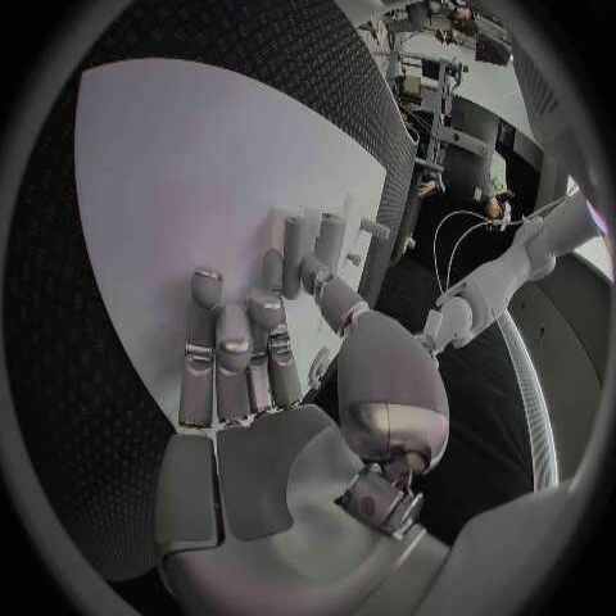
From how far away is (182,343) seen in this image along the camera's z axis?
9.5cm

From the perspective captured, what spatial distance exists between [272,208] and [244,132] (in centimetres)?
4.7

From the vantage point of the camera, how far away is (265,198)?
0.11 meters

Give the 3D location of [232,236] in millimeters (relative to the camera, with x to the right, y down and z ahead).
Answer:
(-45, -35, 99)

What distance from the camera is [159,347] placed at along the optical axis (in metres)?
0.08

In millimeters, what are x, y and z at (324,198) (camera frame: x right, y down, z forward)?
(19, -85, 154)

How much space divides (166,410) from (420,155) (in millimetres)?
1399

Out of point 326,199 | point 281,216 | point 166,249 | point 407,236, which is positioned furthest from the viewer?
point 407,236

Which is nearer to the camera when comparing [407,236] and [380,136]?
[380,136]

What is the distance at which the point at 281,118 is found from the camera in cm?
8.6

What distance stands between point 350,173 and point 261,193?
130 mm

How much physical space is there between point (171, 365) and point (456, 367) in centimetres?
167.0

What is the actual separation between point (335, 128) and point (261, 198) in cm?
9.8

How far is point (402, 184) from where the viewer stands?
420 millimetres

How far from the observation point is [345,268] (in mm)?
264

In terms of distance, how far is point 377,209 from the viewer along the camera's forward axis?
30.4 cm

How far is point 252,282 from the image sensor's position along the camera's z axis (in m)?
0.13

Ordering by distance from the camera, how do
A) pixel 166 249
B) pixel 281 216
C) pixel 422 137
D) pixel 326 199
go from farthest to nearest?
pixel 422 137 > pixel 326 199 > pixel 281 216 > pixel 166 249

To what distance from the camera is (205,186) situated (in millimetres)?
73

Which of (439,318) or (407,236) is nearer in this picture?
(439,318)

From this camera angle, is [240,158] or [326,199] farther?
[326,199]

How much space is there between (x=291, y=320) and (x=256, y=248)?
0.303ft

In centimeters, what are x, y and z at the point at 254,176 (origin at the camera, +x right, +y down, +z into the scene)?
(-3.1, -6.5, 9.3)
